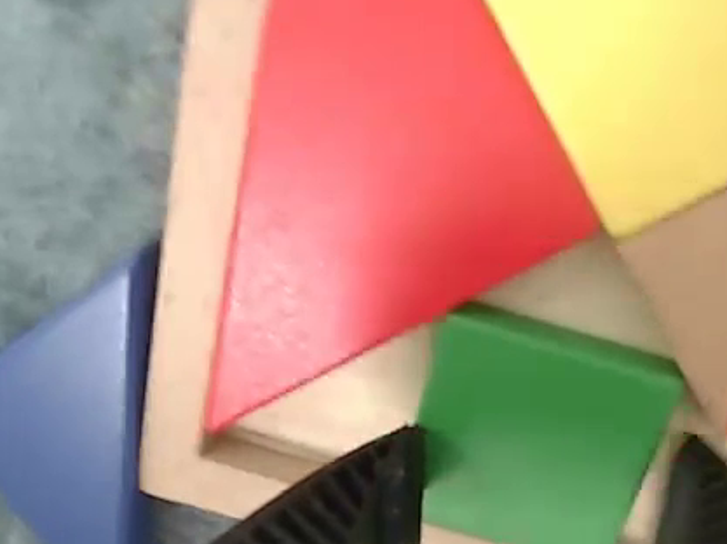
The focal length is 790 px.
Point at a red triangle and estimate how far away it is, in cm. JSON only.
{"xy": [408, 178], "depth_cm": 12.1}
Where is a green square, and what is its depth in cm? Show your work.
Position in the image: (544, 417)
Opposite edges: (421, 404), (645, 469)
Span in the image = √((645 − 421)² + (469 − 404)²) = 233 px
Physical span ≈ 4.0 cm
Distance from the camera = focal length × physical span / span in the image = 790 × 4.0 / 233 = 13.6 cm
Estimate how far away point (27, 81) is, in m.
0.126
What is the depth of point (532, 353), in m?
0.130
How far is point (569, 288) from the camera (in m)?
0.135
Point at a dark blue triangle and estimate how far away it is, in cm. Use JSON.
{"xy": [46, 419], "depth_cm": 14.1}
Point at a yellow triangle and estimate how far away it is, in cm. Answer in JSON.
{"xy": [693, 39], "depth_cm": 11.1}
